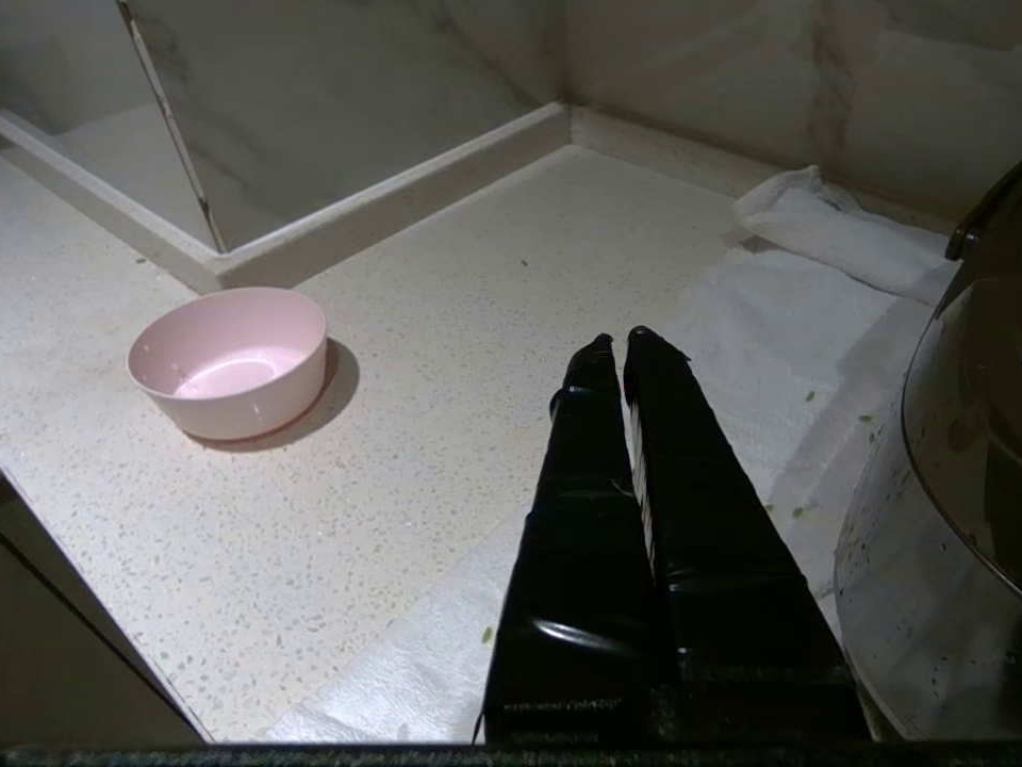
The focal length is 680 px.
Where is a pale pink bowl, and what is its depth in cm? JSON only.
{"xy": [229, 355], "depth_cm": 48.5}
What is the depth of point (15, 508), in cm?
49.2
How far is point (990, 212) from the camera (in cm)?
33.1
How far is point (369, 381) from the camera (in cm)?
47.3
